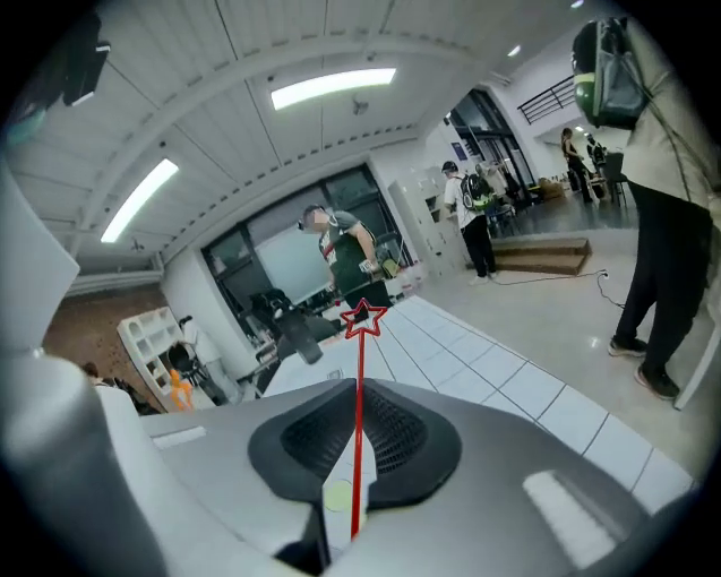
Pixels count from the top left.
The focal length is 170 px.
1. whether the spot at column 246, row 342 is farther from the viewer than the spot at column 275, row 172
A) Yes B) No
A) Yes
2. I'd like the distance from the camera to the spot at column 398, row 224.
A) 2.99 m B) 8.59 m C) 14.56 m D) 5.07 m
A) 2.99 m
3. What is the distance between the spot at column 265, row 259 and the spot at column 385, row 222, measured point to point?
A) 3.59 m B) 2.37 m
B) 2.37 m
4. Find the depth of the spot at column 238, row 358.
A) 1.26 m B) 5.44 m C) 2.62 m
C) 2.62 m
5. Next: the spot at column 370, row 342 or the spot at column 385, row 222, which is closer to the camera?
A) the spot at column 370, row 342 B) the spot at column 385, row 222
A) the spot at column 370, row 342
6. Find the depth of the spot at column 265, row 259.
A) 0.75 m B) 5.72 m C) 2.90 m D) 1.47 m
C) 2.90 m
